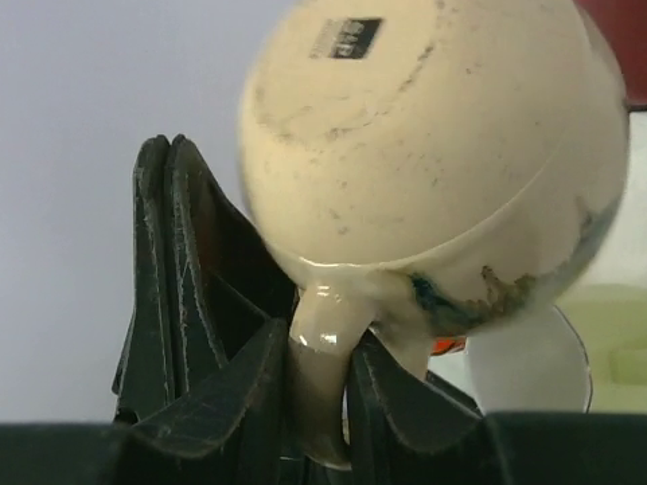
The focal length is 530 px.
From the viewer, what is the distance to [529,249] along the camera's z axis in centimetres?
11.3

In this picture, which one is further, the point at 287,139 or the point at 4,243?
the point at 4,243

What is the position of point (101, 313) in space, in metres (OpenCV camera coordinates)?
(-0.250, 0.081, 0.595)

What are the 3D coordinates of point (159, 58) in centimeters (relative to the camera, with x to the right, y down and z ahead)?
(-17.4, -19.6, 57.1)

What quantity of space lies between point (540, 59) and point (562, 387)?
18.6 cm

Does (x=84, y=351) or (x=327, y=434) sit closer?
(x=327, y=434)

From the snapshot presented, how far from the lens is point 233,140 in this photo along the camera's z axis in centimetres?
62.6

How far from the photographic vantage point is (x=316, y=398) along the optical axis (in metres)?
0.12

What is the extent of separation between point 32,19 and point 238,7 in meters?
0.21

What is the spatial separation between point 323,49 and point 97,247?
518 millimetres

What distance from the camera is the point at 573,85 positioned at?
110mm

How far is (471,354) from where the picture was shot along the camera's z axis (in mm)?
296

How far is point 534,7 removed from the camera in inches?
4.51

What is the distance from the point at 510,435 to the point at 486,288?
0.09 meters

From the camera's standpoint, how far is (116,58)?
1.811ft

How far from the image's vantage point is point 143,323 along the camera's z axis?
14.6cm

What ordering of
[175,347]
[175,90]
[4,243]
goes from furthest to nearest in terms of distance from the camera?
[175,90] > [4,243] > [175,347]

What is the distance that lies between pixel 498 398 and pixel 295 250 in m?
0.21

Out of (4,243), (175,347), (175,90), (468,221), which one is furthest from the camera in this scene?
(175,90)

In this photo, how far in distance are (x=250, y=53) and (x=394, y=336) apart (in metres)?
0.55

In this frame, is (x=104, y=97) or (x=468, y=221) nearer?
(x=468, y=221)

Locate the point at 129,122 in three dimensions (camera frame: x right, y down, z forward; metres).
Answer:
(-0.206, -0.127, 0.570)

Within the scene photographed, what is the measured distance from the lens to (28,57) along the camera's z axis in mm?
517
